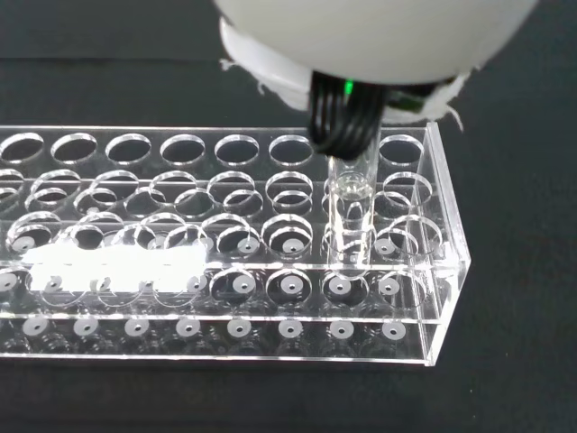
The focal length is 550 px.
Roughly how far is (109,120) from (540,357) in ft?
0.977

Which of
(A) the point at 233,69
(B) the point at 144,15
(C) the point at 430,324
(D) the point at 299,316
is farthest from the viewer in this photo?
(B) the point at 144,15

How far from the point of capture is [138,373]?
249 mm

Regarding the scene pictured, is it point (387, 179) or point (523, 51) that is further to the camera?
point (523, 51)

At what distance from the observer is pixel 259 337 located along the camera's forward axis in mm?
260

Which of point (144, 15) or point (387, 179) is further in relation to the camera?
point (144, 15)

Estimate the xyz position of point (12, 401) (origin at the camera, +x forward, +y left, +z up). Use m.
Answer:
(0.241, 0.121, -0.080)

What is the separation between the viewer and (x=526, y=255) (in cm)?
29.3

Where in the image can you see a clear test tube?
(351, 217)

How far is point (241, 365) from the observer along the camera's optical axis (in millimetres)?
251

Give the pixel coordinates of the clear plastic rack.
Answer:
(226, 343)

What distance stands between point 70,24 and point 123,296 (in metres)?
0.302

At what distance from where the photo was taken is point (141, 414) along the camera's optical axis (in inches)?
9.32

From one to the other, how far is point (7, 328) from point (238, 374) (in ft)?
0.371

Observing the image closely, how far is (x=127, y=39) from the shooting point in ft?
1.478

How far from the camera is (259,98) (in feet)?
1.289

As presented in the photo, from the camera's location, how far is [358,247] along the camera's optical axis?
0.220m

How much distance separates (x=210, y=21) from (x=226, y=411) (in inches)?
13.55

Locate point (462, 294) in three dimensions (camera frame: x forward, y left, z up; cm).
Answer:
(27.8, -8.6, -3.9)
